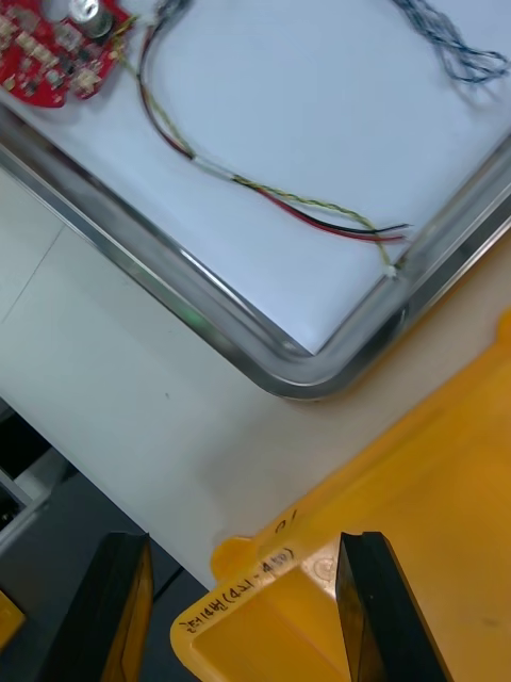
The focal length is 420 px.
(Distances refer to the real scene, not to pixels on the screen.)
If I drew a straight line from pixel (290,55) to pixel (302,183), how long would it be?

That's roughly 63 mm.

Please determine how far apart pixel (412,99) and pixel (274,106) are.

That's roughly 70 mm.

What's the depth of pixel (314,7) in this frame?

Close to 207 mm.

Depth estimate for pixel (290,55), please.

Roughly 214 mm from the viewpoint.

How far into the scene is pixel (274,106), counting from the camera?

About 222 mm from the camera.

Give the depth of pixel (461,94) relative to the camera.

I'd say 203 mm.

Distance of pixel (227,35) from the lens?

Roughly 218 mm.

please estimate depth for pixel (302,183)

Somewhere near 229 mm.

